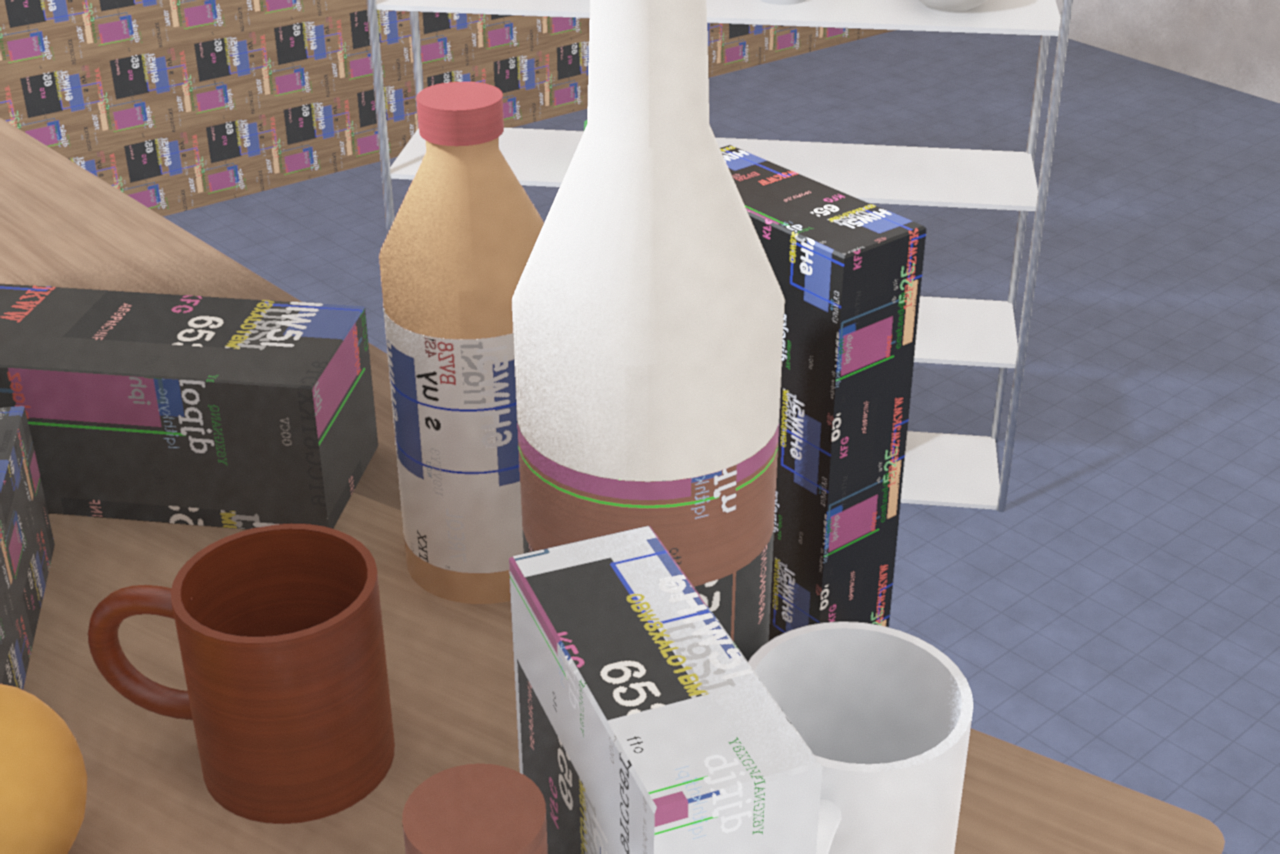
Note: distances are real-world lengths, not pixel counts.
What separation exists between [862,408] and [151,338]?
0.33 m

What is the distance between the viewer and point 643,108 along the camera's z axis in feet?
1.36

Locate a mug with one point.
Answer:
[270, 694]

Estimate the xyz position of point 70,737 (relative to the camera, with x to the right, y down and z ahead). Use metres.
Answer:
(-0.177, 0.097, 0.510)

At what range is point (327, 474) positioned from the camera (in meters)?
0.68

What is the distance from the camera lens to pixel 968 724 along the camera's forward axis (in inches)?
17.86

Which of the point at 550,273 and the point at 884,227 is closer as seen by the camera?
the point at 550,273

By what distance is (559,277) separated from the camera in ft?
1.42

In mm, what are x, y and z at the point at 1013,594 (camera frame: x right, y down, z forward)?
(460, 206, 2021)

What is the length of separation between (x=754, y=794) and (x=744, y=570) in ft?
0.51

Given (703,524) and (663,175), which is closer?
(663,175)

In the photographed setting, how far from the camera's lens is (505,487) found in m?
0.62

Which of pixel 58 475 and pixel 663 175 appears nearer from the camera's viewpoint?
pixel 663 175

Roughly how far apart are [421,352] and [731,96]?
10.194 feet

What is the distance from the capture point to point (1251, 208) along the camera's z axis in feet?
10.05

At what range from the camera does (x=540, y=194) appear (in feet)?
10.26

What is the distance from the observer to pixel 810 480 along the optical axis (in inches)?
20.72

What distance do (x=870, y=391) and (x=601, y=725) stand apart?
0.681ft
